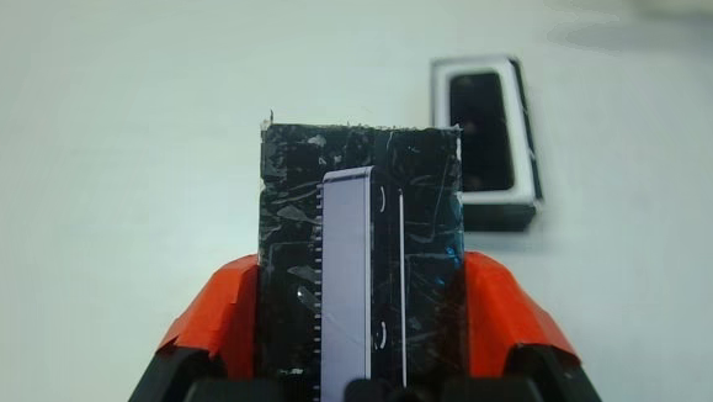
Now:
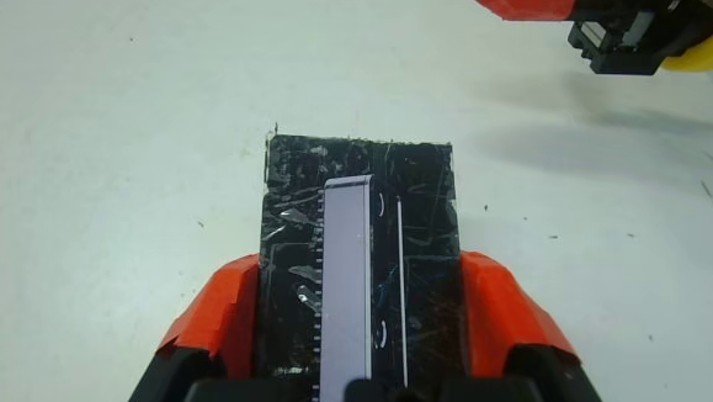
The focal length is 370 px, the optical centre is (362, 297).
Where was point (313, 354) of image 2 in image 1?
moved
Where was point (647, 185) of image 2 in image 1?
[693, 56]
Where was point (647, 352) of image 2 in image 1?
[676, 155]
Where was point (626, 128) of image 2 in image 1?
[680, 19]
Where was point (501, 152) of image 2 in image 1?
[572, 43]
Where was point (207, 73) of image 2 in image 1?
[355, 20]
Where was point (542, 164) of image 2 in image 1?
[605, 48]
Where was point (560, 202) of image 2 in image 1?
[619, 71]
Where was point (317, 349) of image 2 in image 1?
moved
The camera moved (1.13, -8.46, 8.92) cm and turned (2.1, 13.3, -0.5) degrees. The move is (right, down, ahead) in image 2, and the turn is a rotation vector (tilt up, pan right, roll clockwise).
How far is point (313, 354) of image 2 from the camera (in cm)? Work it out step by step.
Same point in image 1: it moved, so can't triangulate
Estimated depth ≈ 10.2 cm
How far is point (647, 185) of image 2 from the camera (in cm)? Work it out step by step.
Same point in image 1: (693, 56)
Lens distortion: too large to triangulate
Estimated depth ≈ 18.0 cm
